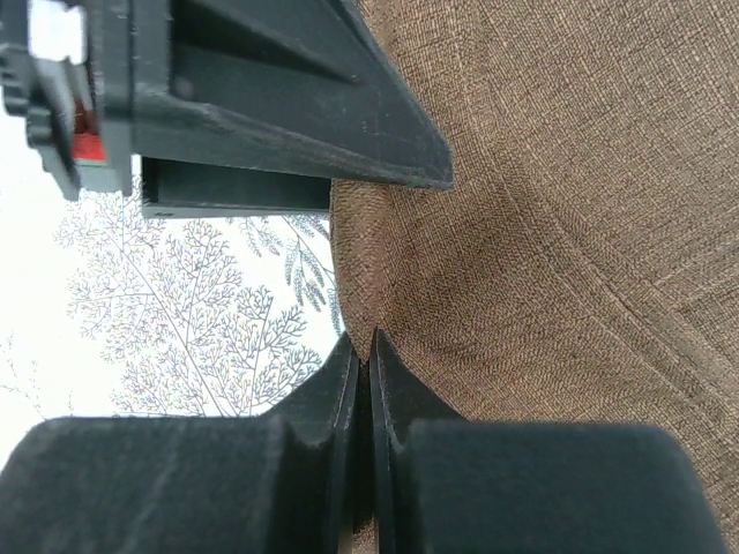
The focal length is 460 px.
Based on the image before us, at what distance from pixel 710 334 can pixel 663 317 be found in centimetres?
1.6

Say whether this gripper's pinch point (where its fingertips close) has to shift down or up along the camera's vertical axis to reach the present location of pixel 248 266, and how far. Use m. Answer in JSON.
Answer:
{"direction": "up", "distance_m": 0.025}

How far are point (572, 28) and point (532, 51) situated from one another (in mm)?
13

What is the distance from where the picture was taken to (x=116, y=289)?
0.634 feet

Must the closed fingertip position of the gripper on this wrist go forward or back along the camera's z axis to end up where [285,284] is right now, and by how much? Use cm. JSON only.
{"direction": "forward", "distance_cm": 2.4}

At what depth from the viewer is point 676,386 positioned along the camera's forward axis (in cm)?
14.4

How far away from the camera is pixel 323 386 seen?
0.096 metres

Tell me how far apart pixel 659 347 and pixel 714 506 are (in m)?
0.051

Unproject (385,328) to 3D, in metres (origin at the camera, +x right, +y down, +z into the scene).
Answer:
(0.005, 0.015, 0.150)

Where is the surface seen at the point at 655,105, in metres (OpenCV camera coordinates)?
(0.094, -0.058, 0.148)

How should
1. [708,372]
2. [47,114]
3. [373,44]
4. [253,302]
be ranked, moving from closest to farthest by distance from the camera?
[47,114]
[373,44]
[708,372]
[253,302]

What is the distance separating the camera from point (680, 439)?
0.480 ft

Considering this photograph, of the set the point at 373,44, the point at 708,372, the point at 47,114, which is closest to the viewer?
the point at 47,114

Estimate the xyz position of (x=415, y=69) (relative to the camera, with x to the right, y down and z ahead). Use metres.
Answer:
(0.015, -0.073, 0.154)

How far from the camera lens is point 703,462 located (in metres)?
0.144

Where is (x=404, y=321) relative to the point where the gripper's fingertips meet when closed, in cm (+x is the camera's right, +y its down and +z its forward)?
(1.3, -0.6, 0.6)

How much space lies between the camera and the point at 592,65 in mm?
149

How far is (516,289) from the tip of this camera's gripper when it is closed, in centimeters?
5.5

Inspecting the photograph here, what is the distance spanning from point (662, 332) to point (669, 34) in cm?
9.5

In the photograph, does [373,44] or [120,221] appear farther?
[120,221]

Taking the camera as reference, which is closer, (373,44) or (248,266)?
(373,44)

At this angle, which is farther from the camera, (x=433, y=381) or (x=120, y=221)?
(x=120, y=221)

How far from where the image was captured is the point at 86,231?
197mm

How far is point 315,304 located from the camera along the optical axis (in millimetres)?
170

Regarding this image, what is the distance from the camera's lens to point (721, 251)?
0.146m

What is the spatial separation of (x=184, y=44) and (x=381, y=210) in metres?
0.074
